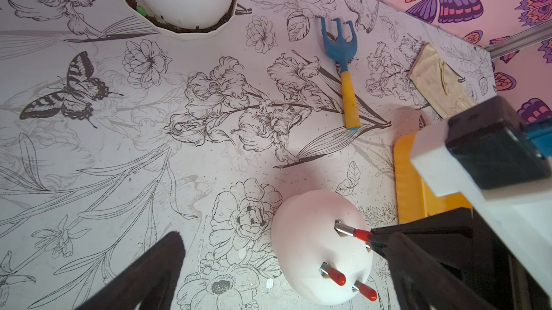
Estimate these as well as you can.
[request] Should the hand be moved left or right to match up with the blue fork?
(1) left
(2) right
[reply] (2)
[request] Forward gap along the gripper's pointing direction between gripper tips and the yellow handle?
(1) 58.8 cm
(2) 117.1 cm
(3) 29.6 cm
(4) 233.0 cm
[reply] (3)
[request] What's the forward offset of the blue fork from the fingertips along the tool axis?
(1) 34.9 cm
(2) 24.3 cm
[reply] (1)
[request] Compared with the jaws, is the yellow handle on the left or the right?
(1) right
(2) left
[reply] (1)
